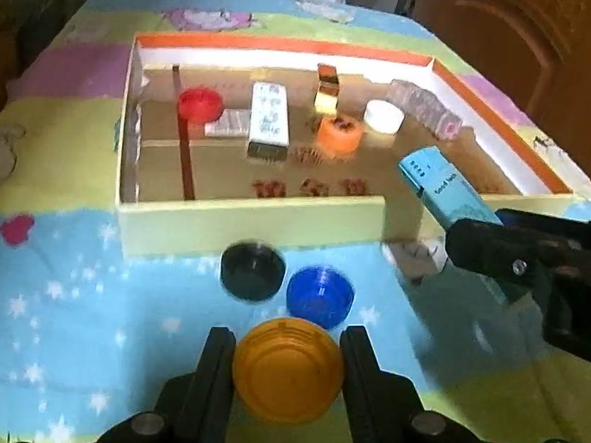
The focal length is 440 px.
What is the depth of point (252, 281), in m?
0.197
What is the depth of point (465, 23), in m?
0.961
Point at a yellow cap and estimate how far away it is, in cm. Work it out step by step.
Position in the image: (288, 379)
Endpoints: (287, 317), (287, 424)
Apparent span = 424 - 317 = 107 px
Physical span ≈ 2.8 cm
Depth = focal length × physical span / apparent span = 440 × 2.8 / 107 = 11.5 cm
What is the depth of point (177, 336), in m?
0.177
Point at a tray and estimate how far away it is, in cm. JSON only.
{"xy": [252, 220], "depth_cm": 20.5}
